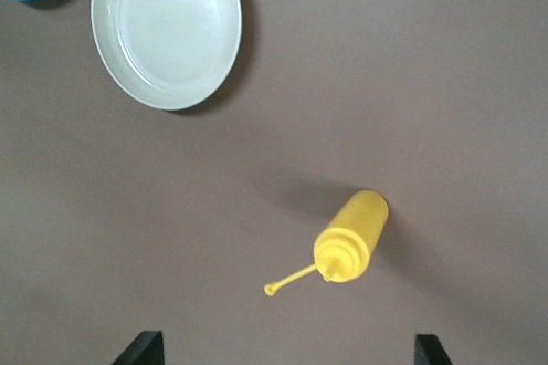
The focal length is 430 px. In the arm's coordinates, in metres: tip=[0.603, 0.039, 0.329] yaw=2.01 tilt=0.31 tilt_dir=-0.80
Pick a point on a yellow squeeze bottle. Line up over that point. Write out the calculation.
Yellow squeeze bottle: at (350, 236)
Spot straight below the gripper: (394, 180)
Gap right in the picture ~ -0.020 m
Gap up in the picture ~ -0.021 m
Picture right, in the arm's axes = (cos(yaw), sin(yaw)) = (cos(2.01), sin(2.01)) = (-0.425, 0.905)
Picture up, in the arm's axes = (-sin(yaw), cos(yaw)) = (-0.905, -0.425)
Move = gap right * picture right + gap up * picture up = -0.020 * (-0.425, 0.905) + (-0.021) * (-0.905, -0.425) = (0.028, -0.009) m
Target = tip + move = (0.603, 0.039) + (0.028, -0.009) = (0.631, 0.030) m
Length of the move = sqrt(0.028**2 + (-0.009)**2) = 0.029 m
Already lined up (within 0.02 m)? 0.029 >= 0.02, so no
